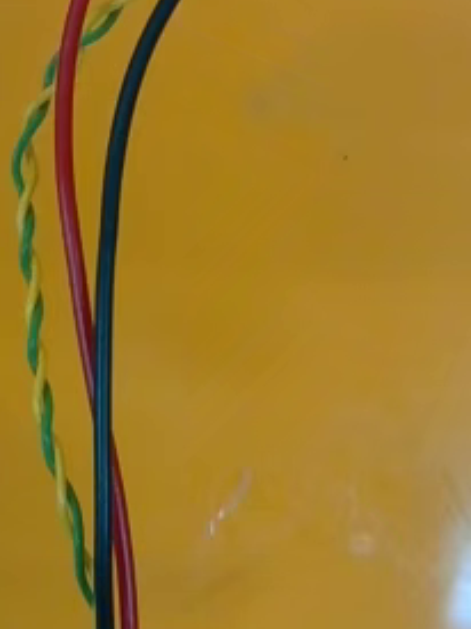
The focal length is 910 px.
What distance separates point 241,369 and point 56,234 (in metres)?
0.048

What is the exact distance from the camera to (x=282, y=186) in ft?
0.581

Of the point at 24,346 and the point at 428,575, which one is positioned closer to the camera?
the point at 24,346

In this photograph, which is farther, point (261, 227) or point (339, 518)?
point (339, 518)

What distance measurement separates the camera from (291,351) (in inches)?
7.52

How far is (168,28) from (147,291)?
0.170 feet

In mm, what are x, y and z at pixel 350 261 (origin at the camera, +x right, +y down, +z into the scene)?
(23, -10, 184)

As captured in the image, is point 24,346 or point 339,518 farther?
point 339,518

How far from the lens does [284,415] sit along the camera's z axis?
0.197m

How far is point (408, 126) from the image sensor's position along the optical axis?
0.174 m

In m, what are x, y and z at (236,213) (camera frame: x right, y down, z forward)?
(0.000, -0.020, 0.179)

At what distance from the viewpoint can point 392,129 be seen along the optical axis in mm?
174

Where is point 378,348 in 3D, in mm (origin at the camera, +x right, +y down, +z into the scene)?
(29, 7, 192)

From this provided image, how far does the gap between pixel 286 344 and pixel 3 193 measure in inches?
2.58

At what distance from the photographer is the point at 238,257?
0.598ft

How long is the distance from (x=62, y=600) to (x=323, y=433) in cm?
7.6

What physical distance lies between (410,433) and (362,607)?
4.8cm

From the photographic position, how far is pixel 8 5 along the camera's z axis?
0.528 ft

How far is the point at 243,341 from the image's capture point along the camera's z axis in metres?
0.190

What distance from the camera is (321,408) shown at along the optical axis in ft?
0.645
